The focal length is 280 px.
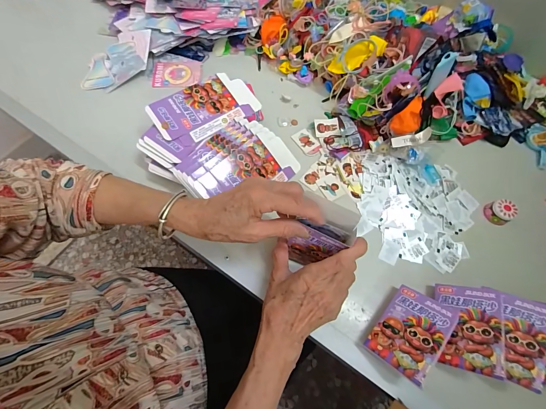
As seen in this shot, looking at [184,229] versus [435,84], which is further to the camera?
[435,84]

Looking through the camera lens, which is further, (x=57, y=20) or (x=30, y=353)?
(x=57, y=20)

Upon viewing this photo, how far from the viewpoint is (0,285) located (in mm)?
213

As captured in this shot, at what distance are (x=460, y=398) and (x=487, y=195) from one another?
0.935 ft

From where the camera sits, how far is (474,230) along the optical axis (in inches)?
15.93

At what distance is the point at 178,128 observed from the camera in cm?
39.7

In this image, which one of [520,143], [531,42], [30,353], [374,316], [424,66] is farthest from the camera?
[531,42]

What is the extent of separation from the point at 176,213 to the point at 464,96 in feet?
1.615

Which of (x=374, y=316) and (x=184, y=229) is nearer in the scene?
(x=184, y=229)

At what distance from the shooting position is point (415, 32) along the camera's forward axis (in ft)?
1.466

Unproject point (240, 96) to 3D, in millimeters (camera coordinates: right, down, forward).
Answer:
(-50, -165, 426)

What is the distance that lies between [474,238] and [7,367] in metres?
0.519

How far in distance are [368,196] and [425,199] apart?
8.2 centimetres

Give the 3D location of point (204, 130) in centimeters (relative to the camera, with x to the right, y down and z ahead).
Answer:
(-10.0, -10.7, 40.3)

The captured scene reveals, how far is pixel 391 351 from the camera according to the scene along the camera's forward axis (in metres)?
0.308

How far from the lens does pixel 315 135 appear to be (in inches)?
18.28

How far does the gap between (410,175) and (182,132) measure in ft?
1.132

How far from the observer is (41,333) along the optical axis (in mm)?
224

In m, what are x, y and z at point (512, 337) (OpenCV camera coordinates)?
(0.265, 0.148, 0.309)

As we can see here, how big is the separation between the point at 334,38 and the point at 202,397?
578 millimetres

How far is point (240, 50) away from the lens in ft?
1.786

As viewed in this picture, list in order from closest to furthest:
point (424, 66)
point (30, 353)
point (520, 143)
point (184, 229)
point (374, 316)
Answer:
point (30, 353) → point (184, 229) → point (374, 316) → point (424, 66) → point (520, 143)

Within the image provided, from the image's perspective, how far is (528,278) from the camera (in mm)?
377
